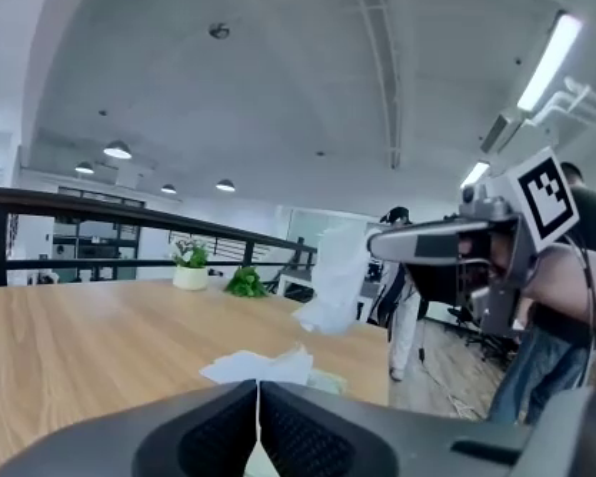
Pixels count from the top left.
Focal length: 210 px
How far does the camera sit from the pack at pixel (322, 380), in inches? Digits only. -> 8.7
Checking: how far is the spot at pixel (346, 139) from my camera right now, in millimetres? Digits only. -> 4524
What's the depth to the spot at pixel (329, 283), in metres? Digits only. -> 0.207
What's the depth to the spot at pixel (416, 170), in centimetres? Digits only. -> 504.9
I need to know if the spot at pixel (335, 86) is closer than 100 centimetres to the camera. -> No.
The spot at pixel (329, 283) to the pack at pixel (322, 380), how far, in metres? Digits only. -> 0.122
